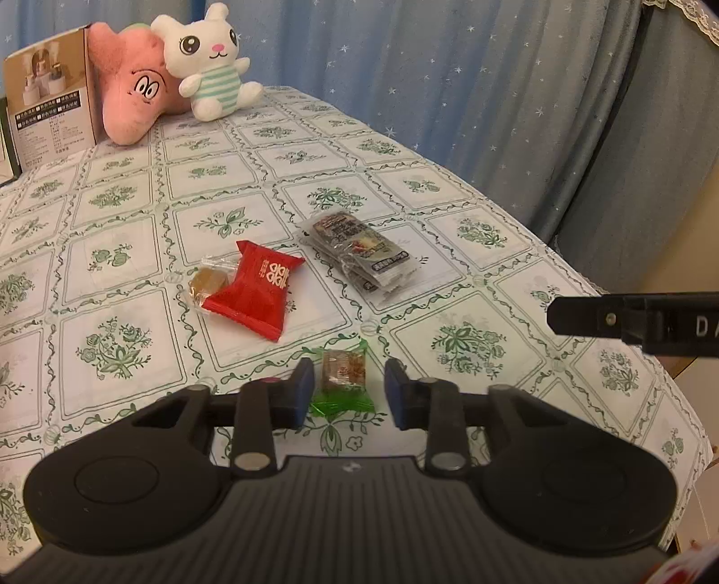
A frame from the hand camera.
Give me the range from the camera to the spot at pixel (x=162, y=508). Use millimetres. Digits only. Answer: 42
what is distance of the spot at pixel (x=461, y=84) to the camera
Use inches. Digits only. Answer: 29.9
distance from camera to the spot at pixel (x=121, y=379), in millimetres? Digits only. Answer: 148
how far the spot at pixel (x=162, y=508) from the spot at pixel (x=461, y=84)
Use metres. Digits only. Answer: 0.983
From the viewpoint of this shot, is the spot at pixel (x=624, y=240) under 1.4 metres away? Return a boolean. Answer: true
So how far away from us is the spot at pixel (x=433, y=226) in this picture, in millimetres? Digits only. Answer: 290
